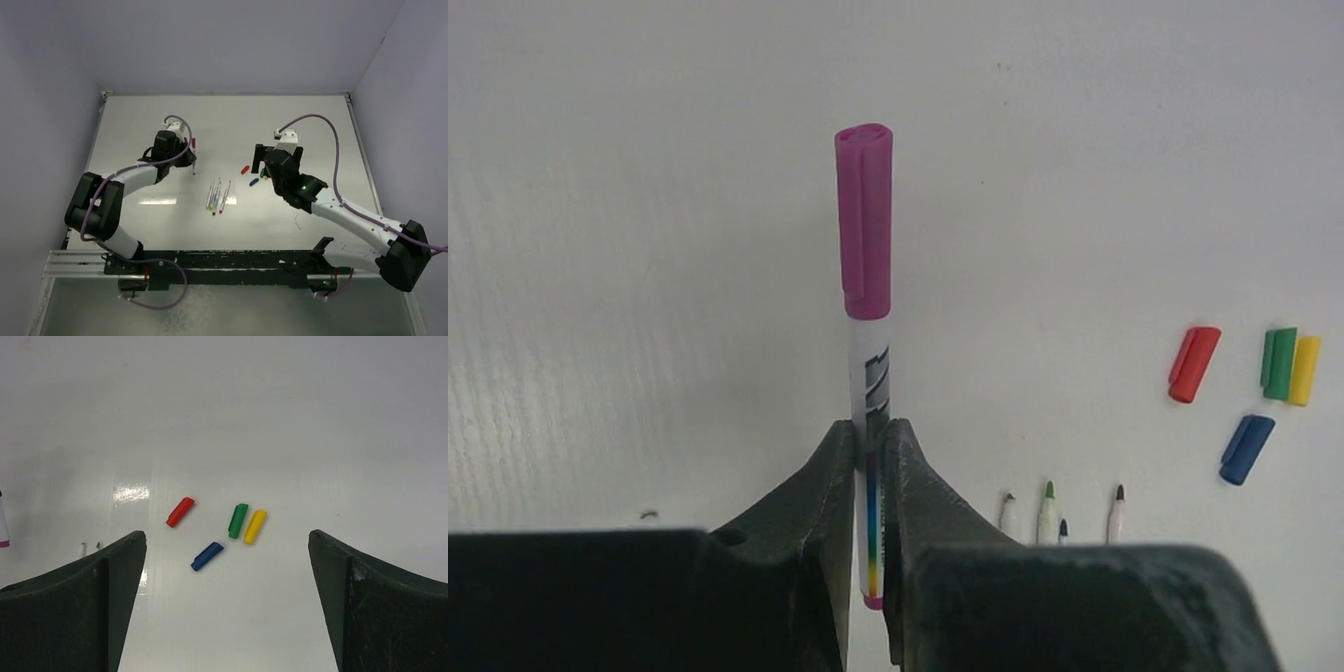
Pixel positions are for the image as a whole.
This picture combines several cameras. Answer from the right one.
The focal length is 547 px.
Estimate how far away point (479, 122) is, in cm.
15.7
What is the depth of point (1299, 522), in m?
0.316
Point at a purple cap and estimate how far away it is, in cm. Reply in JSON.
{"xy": [864, 217], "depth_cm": 11.5}
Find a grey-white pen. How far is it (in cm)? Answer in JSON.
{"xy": [868, 367], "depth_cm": 13.1}
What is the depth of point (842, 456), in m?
0.118
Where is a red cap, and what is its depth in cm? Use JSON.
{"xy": [1194, 362], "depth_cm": 26.9}
